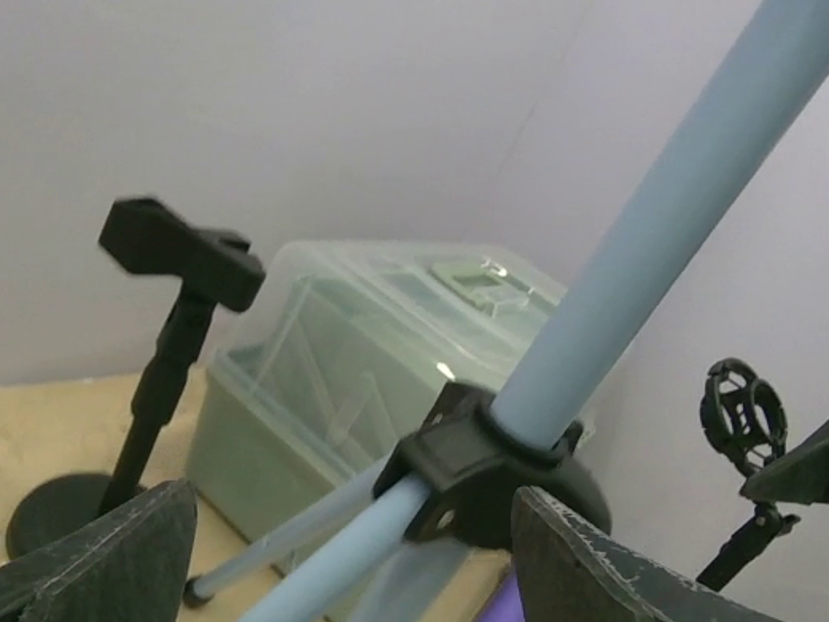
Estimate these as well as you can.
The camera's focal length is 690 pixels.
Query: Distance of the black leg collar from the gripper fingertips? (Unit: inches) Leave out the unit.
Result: 1
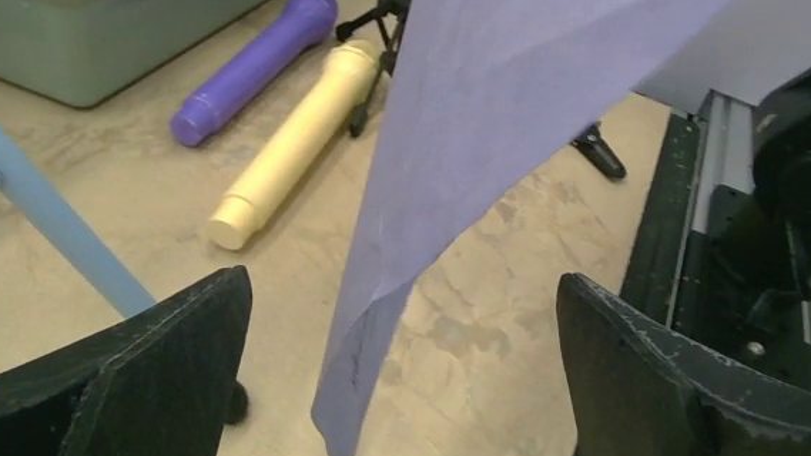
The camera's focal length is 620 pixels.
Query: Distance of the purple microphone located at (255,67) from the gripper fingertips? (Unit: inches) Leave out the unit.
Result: 15
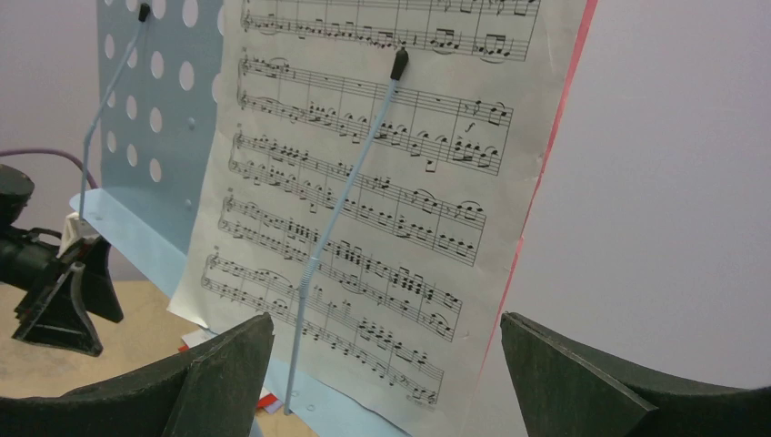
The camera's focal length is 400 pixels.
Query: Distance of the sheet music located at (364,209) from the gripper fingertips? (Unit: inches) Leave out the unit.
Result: 3
